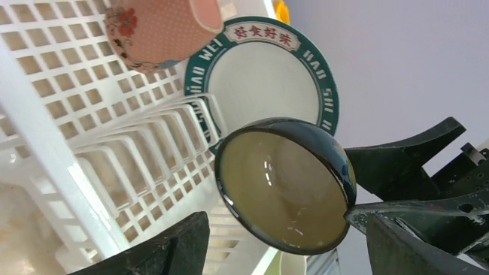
direction to move the small cup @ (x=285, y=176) to reach the white dish rack @ (x=68, y=116), left or right: left
The pink mug, as compared with the small cup, is found further to the left in the image.
The small cup is the target; the vertical direction the pink mug needs to travel in the image is down.
